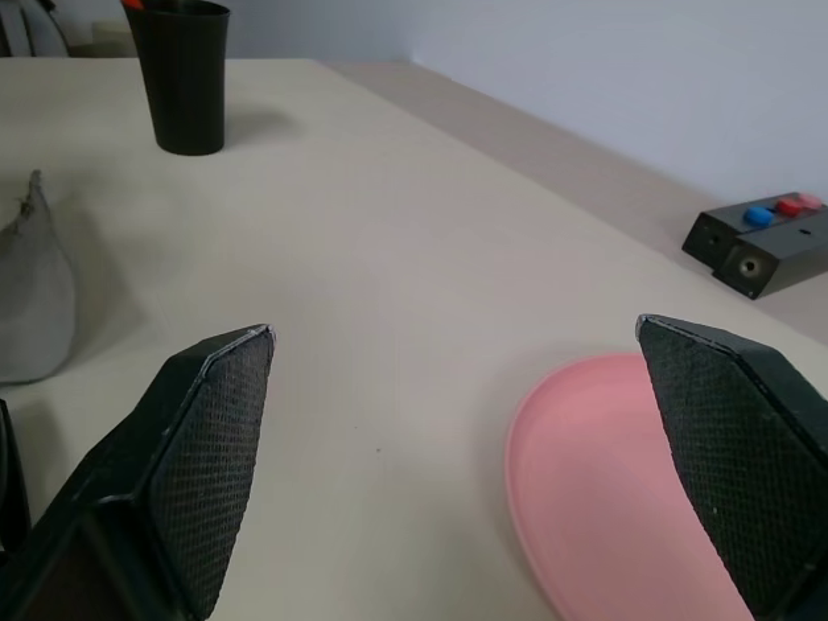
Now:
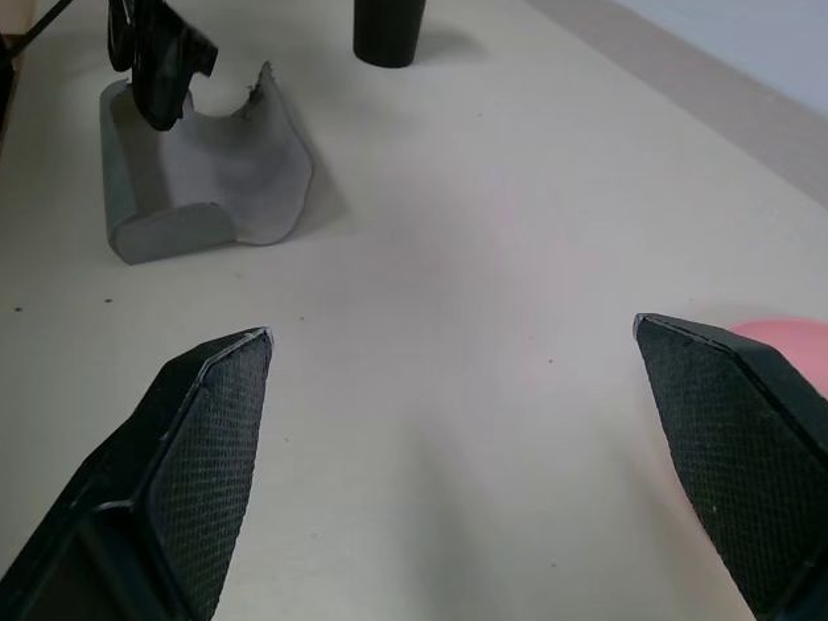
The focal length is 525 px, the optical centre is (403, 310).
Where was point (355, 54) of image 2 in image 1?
[160, 146]
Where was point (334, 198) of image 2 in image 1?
[128, 308]
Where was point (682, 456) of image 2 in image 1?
on the gripper
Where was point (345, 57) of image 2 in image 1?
[149, 150]
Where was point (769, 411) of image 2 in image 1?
on the gripper
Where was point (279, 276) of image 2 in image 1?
[53, 417]
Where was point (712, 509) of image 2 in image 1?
on the gripper
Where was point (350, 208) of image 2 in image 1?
[148, 316]
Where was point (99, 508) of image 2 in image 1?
on the gripper
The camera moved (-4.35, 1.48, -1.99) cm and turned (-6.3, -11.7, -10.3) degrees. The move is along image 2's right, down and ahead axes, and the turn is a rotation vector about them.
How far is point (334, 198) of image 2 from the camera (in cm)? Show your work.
Match in image 1: (128, 308)
Lens distortion: small
Corrected for the turn = (128, 308) rotated by (6.3, 11.7, 10.3) degrees = (260, 216)
Disparity in x = 260 - 334 = -74 px
Pixels from centre = 260 - 403 = -143 px
Depth = (focal length · move right - pixels from centre · move ahead) / disparity = (525 · (-4.35) - (-143) · (-1.99)) / (-74) = (-2283.75 - 284.57) / (-74) = -2568.32 / (-74) = 34.7 cm
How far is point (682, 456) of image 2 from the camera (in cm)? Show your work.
Match in image 1: it moves with the camera, so can't triangulate
Estimated depth ≈ 8.5 cm
